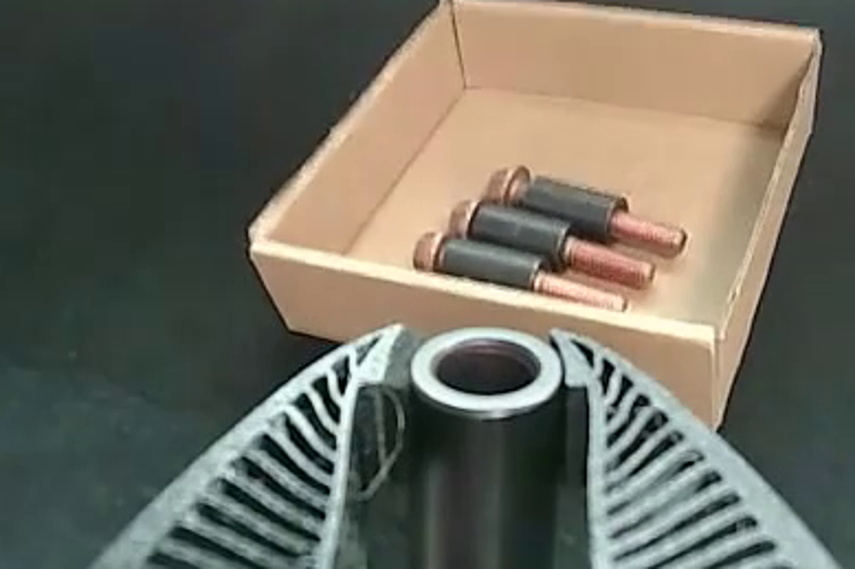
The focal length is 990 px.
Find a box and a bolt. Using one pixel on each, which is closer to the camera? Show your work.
Box: pixel (684, 115), depth ≈ 40.2 cm
Bolt: pixel (596, 214), depth ≈ 34.6 cm
Compare the depths: 34.6 < 40.2
Closer to the camera: bolt
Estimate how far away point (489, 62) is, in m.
0.422
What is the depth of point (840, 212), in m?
0.357
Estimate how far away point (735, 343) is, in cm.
29.9
